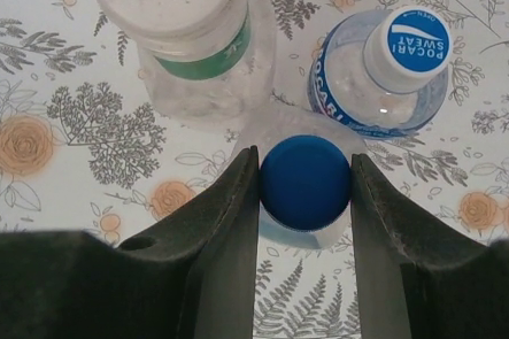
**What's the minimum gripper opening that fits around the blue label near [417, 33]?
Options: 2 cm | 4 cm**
2 cm

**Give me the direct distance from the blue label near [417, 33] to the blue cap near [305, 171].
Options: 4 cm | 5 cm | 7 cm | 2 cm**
7 cm

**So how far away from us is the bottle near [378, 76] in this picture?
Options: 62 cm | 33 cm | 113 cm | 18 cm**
18 cm

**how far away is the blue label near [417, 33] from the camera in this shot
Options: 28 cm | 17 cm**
17 cm

